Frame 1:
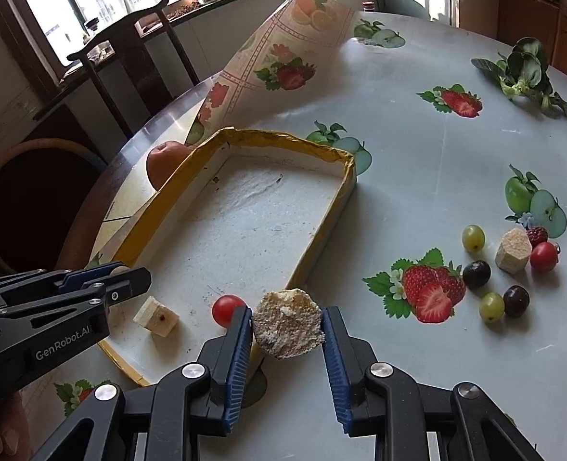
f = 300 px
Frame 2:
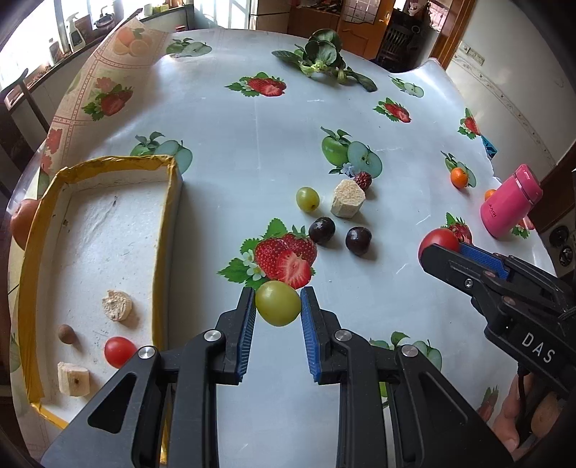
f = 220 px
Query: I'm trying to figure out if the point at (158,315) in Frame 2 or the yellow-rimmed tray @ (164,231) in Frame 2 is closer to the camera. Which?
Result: The closer one is the point at (158,315) in Frame 2.
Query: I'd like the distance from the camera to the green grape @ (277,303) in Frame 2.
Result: The camera is 11.3 cm from the green grape @ (277,303) in Frame 2.
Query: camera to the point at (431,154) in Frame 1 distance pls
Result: It's roughly 30.9 cm from the lens.
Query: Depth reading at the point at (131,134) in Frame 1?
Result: The depth is 110.2 cm.
